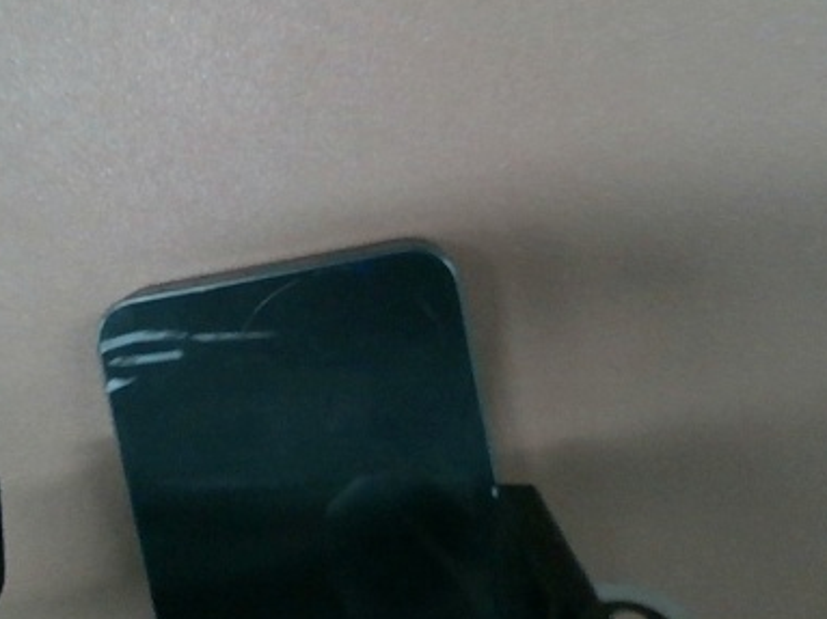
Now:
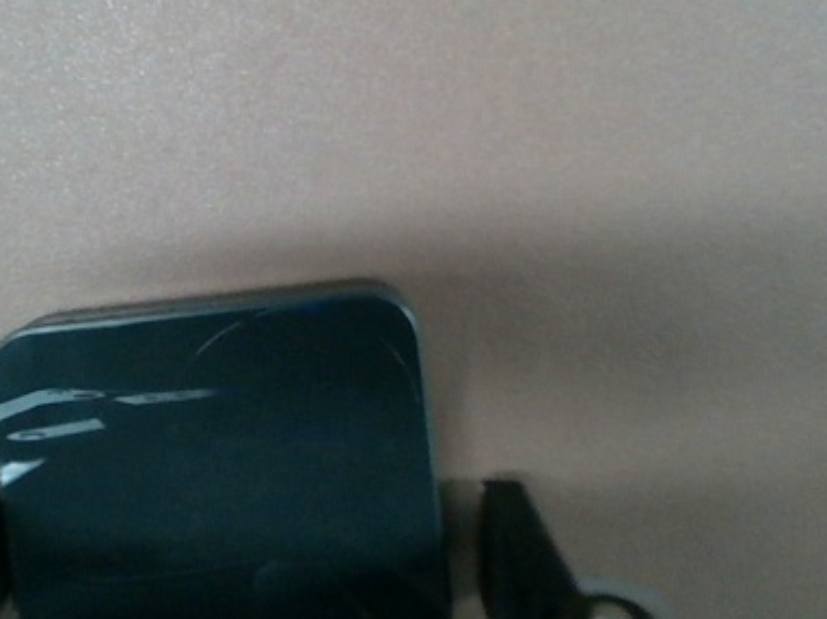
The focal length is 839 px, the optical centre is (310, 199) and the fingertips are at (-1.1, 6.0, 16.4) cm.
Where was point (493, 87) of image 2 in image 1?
[508, 63]
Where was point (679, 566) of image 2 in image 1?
[710, 517]
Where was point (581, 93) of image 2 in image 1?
[587, 62]
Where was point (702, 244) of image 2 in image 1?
[706, 188]
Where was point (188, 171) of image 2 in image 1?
[250, 157]
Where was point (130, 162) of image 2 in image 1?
[200, 154]
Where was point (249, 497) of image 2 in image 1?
[320, 436]
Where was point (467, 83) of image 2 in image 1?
[485, 61]
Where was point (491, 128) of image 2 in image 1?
[509, 99]
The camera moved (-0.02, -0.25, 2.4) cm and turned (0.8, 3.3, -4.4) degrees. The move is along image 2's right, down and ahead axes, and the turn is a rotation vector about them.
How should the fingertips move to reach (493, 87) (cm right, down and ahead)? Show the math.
Same point in image 1: (508, 63)
Lens distortion: small
Corrected for the turn = (508, 63) rotated by (-0.8, -3.3, 4.4) degrees = (467, 90)
Shift in x = 467 - 493 = -26 px
Pixels from centre = 467 - 310 = 157 px
Depth = (focal length · move right - pixels from centre · move ahead) / shift = (839 · (-0.02) - 157 · 2.4) / (-26) = (-16.78 - 376.8) / (-26) = -393.58 / (-26) = 15.1 cm
Right of the camera = (x - centre x) · depth / focal length = (493 - 310) · 15.1 / 839 = 3.3 cm
Down from the camera = (y - centre y) · depth / focal length = (87 - 199) · 15.1 / 839 = -2.0 cm
From the fingertips = (right, down, depth) - fingertips = (3.3, -2.0, 15.1) - (-1.1, 6.0, 16.4) = (4.4, -8.0, -1.3) cm
Is that point where the fingertips would close? no
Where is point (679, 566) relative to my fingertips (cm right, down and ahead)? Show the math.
Same point in image 1: (710, 517)
Lens distortion: small
Corrected for the turn = (710, 517) rotated by (-0.8, -3.3, 4.4) degrees = (629, 550)
Shift in x = 629 - 679 = -50 px
Pixels from centre = 629 - 310 = 319 px
Depth = (focal length · move right - pixels from centre · move ahead) / shift = (839 · (-0.02) - 319 · 2.4) / (-50) = (-16.78 - 765.6) / (-50) = -782.38 / (-50) = 15.6 cm
Right of the camera ≈ 7.0 cm
Down from the camera ≈ 7.0 cm
From the fingertips = (right, down, depth) - fingertips = (7.0, 7.0, 15.6) - (-1.1, 6.0, 16.4) = (8.1, 1.0, -0.8) cm
Is that point where the fingertips would close? no
